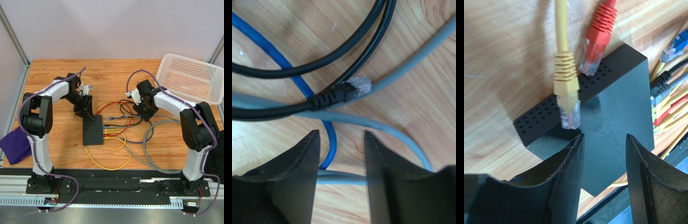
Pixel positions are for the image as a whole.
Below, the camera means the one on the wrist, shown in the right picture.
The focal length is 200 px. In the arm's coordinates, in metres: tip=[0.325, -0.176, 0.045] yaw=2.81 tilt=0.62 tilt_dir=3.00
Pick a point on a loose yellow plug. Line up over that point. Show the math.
Loose yellow plug: at (567, 105)
Going straight down, the gripper lands at: (595, 129)
Error right in the image: about -0.022 m
Error up in the image: about 0.042 m
Image right, in the arm's axes = (cos(yaw), sin(yaw)) = (cos(2.81), sin(2.81)) = (-0.946, 0.326)
Image up, in the arm's axes = (-sin(yaw), cos(yaw)) = (-0.326, -0.946)
Move = error right * image right + error up * image up = -0.022 * (-0.946, 0.326) + 0.042 * (-0.326, -0.946) = (0.007, -0.047) m
Target = tip + move = (0.325, -0.176) + (0.007, -0.047) = (0.332, -0.223) m
Distance to move = sqrt(0.007^2 + (-0.047)^2) = 0.048 m
Already lined up (within 0.02 m)? 0.048 >= 0.02, so no
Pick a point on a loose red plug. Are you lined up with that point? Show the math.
Loose red plug: at (592, 58)
Going straight down, the gripper lands at: (595, 129)
Error right in the image: about 0.007 m
Error up in the image: about 0.053 m
Image right, in the arm's axes = (cos(yaw), sin(yaw)) = (cos(2.81), sin(2.81)) = (-0.946, 0.326)
Image up, in the arm's axes = (-sin(yaw), cos(yaw)) = (-0.326, -0.946)
Move = error right * image right + error up * image up = 0.007 * (-0.946, 0.326) + 0.053 * (-0.326, -0.946) = (-0.024, -0.048) m
Target = tip + move = (0.325, -0.176) + (-0.024, -0.048) = (0.301, -0.224) m
Distance to move = sqrt((-0.024)^2 + (-0.048)^2) = 0.054 m
Lined up (within 0.02 m)? 0.054 >= 0.02, so no
